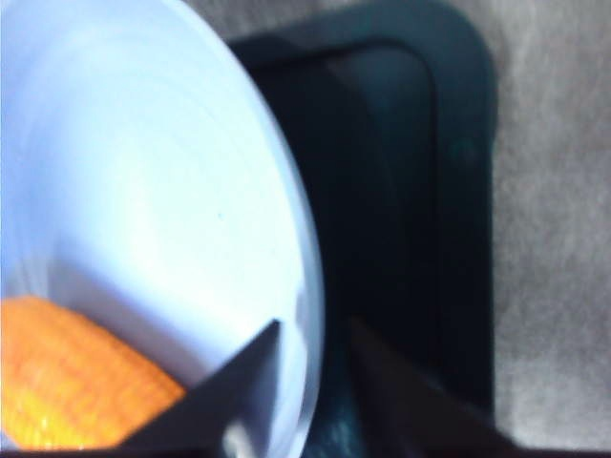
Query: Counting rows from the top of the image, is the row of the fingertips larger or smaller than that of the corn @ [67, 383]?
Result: smaller
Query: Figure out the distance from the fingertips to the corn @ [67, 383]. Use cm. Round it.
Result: 10 cm
